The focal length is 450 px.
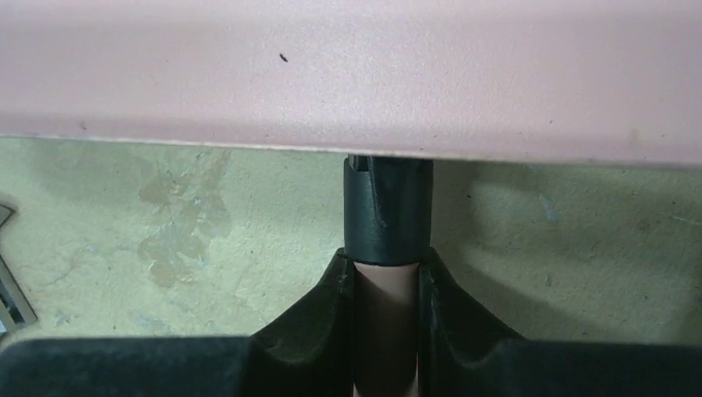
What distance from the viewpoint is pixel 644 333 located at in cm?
12.4

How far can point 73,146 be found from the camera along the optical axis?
21.4 cm

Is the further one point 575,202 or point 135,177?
point 135,177

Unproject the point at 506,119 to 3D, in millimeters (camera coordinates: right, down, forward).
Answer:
(28, -14, 79)

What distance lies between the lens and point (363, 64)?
88 mm

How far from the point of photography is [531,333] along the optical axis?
0.457 feet

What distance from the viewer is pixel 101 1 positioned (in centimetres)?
10.8

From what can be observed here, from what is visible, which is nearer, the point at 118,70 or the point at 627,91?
the point at 627,91

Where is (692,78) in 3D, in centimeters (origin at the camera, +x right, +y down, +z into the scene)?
(5.8, -2.0, 7.1)

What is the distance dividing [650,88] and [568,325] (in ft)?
0.28

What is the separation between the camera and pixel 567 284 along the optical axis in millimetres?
132

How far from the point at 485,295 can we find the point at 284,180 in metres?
0.08

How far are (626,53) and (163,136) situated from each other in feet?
0.30

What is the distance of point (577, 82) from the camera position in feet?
0.25

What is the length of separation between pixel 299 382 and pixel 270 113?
0.198 ft

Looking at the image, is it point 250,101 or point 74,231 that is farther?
point 74,231

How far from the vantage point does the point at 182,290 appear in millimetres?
202
